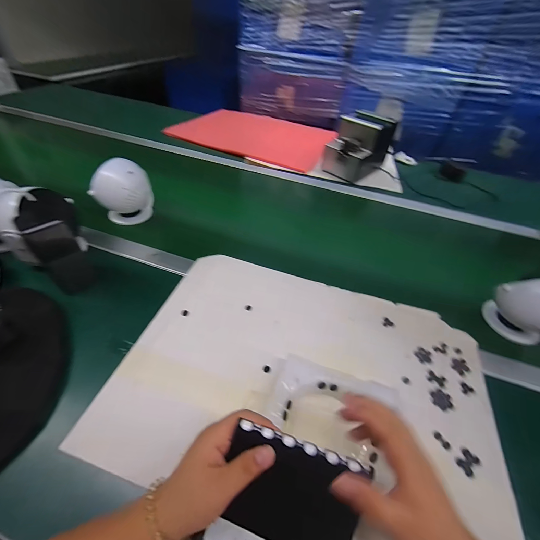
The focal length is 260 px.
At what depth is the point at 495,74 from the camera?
0.851m

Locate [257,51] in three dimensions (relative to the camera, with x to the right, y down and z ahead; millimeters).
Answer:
(-48, -823, 994)

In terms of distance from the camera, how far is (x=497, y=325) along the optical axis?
465 mm

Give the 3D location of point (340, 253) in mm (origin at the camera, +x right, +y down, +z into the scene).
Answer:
(295, -69, 1112)

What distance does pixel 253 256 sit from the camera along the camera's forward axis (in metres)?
1.226

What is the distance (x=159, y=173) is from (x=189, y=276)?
694 mm

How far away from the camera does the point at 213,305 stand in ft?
1.445

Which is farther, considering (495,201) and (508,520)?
(495,201)

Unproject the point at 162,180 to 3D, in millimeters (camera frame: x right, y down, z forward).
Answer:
(-411, -340, 1007)

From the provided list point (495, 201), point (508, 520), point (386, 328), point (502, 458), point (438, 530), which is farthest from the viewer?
point (495, 201)

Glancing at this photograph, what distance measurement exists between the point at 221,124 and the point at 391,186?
646mm

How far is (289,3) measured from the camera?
34.30 inches

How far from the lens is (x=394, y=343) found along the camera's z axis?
1.378 ft

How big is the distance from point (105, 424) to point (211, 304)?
0.204 metres

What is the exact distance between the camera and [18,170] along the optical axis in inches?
42.60

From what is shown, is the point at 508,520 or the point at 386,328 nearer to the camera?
the point at 508,520

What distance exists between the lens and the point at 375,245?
102.1 centimetres

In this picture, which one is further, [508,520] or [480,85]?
[480,85]

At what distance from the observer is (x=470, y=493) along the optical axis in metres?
0.295

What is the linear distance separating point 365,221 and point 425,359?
2.420 feet

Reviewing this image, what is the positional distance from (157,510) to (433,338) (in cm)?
42.1

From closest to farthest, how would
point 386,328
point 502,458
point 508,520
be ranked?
point 508,520 < point 502,458 < point 386,328

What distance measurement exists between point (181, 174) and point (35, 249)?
2.538 ft
